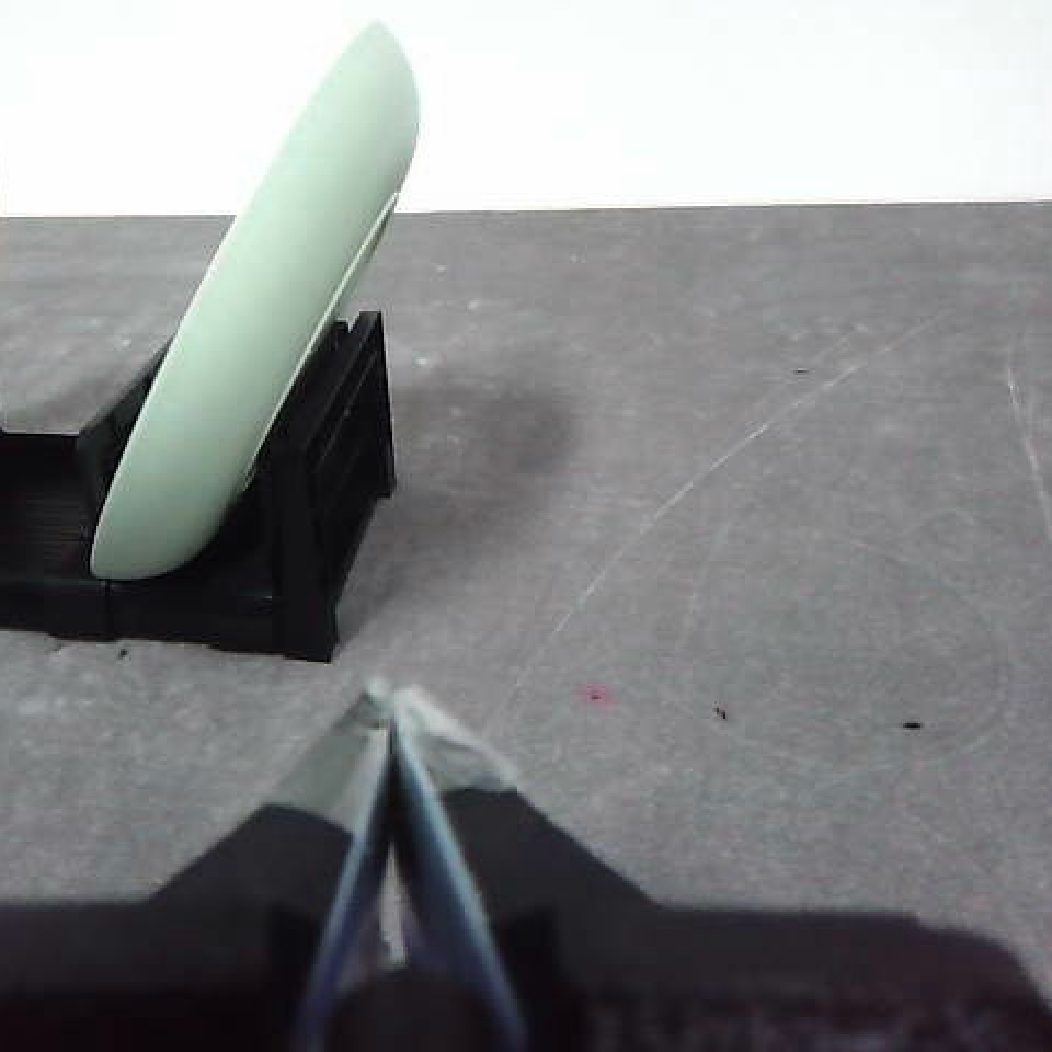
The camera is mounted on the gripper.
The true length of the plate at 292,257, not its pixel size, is 17.4 centimeters.
